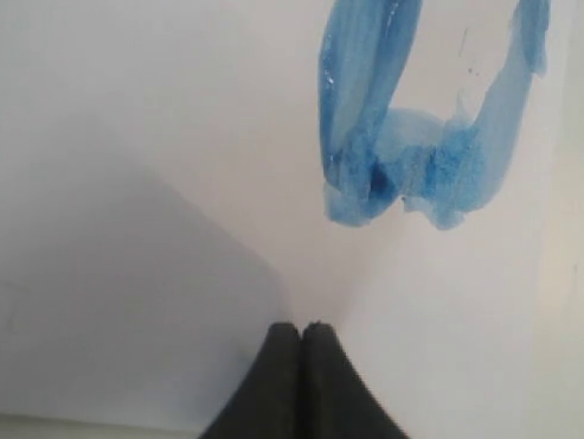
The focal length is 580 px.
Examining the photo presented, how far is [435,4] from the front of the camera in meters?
0.16

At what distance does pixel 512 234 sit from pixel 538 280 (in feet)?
0.07

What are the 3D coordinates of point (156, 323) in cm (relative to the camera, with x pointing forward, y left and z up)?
(10.7, 2.5, -1.9)

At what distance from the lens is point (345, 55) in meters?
0.14

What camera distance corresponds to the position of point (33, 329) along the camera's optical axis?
94 mm

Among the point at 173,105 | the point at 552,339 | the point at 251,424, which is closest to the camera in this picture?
the point at 251,424

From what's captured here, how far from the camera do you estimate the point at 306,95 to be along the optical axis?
132 millimetres

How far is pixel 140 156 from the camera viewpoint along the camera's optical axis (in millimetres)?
106

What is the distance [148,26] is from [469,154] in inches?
4.08

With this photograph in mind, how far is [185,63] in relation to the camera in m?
0.11

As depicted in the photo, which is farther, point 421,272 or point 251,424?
point 421,272

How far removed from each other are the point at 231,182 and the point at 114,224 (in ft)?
0.09

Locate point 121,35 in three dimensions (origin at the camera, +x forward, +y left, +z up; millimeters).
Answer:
(104, 30, 33)

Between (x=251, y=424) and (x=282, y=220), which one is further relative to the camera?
(x=282, y=220)

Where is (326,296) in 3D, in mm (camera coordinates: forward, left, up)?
(135, -8, -18)

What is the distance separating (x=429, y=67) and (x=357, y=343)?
78 mm

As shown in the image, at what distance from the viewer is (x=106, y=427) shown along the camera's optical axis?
102 mm

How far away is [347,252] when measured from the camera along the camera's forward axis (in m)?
0.14

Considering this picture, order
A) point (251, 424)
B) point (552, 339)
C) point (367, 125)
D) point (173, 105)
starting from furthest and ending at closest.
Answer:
point (552, 339)
point (367, 125)
point (173, 105)
point (251, 424)

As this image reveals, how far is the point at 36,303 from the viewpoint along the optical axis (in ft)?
0.31

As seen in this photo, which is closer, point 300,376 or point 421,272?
point 300,376

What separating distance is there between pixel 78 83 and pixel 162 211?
0.087 feet

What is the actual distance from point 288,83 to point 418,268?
6.2cm
